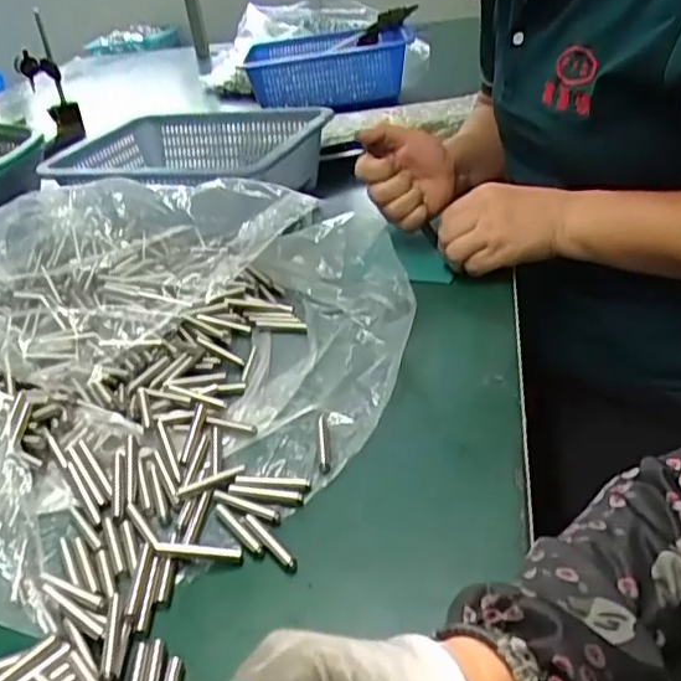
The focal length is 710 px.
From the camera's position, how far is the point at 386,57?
1200 mm

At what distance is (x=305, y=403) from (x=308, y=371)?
47mm

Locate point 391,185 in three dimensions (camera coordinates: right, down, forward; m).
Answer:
(0.049, -0.150, 0.687)

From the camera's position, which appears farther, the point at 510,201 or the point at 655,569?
the point at 510,201

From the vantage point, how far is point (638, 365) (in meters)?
0.681

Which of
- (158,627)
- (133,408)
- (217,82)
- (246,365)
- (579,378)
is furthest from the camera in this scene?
(217,82)

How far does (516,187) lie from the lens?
63.4 centimetres

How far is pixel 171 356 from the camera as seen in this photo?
574 mm

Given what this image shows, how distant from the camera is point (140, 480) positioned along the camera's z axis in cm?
46.1

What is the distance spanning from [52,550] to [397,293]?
0.304 meters

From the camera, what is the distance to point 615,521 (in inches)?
11.73

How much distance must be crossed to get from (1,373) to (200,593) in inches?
10.49

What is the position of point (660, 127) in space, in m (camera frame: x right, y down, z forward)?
(0.251, -0.168, 0.556)

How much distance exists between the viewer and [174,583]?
39.1 cm

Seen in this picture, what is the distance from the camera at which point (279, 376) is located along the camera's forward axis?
1.825 ft

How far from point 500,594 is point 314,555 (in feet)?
0.526

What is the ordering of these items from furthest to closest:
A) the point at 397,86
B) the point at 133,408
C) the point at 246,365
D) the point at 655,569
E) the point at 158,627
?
the point at 397,86, the point at 246,365, the point at 133,408, the point at 158,627, the point at 655,569

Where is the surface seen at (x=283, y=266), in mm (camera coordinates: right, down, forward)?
(-55, -71, 679)

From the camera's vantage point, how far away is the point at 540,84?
0.663 metres

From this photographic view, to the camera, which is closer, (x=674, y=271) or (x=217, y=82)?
(x=674, y=271)

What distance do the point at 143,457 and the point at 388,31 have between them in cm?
109.5

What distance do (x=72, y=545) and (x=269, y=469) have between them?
0.416ft

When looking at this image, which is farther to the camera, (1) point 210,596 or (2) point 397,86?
(2) point 397,86
